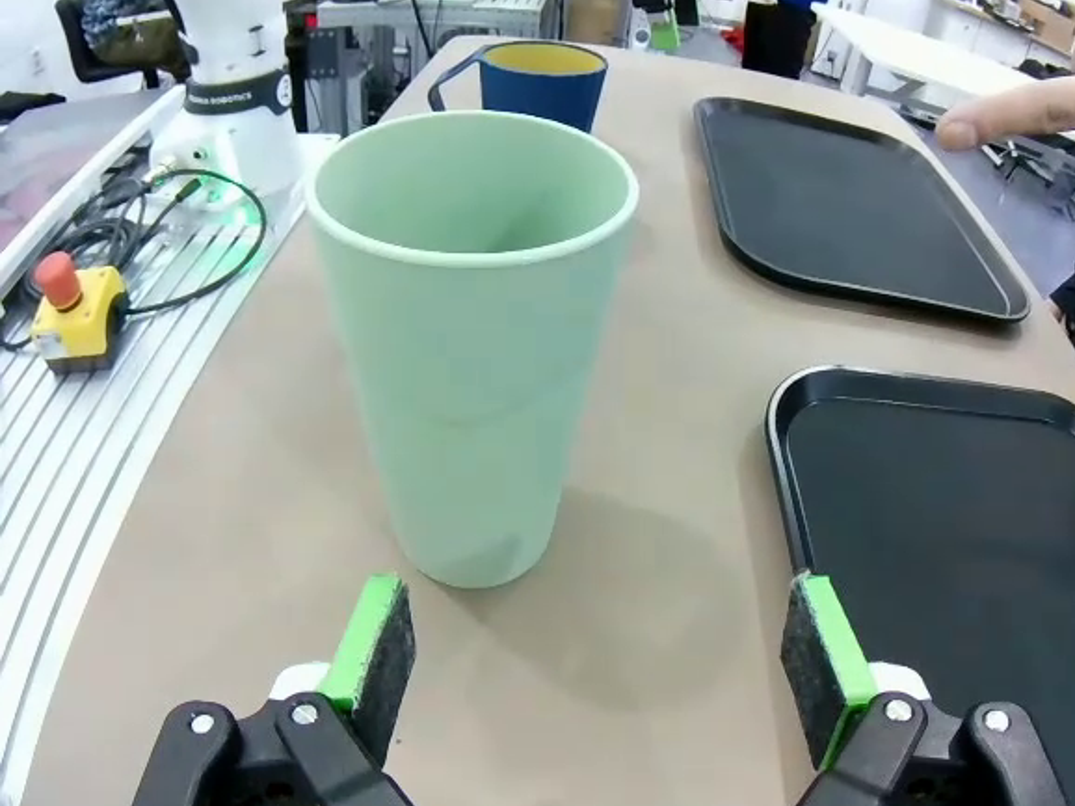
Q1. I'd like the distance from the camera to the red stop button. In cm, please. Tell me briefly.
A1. The range from the camera to the red stop button is 42.9 cm.

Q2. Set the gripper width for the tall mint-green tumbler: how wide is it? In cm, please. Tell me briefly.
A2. For the tall mint-green tumbler, the width is 7.3 cm.

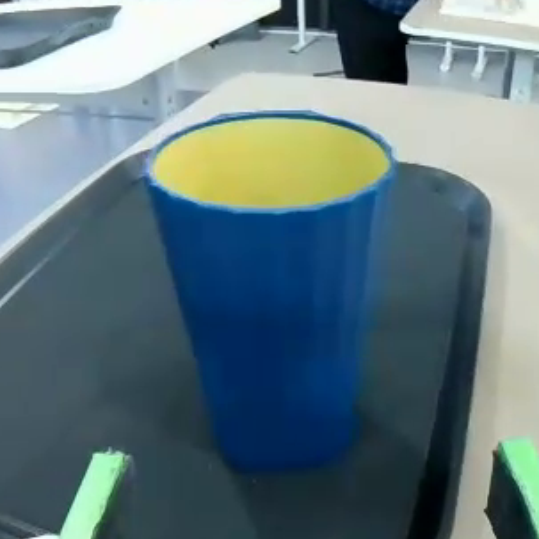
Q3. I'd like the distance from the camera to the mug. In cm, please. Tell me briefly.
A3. The range from the camera to the mug is 18.2 cm.

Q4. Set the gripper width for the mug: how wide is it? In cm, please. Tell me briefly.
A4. For the mug, the width is 6.3 cm.

